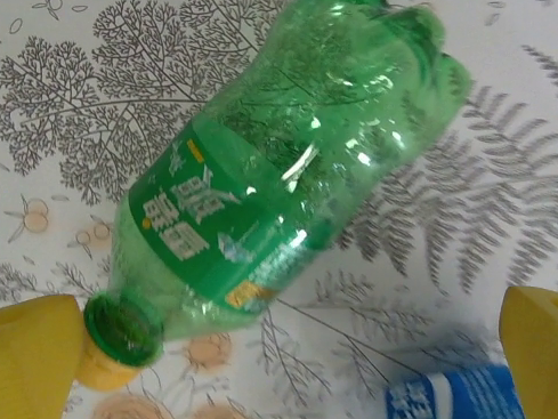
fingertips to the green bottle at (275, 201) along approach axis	3cm
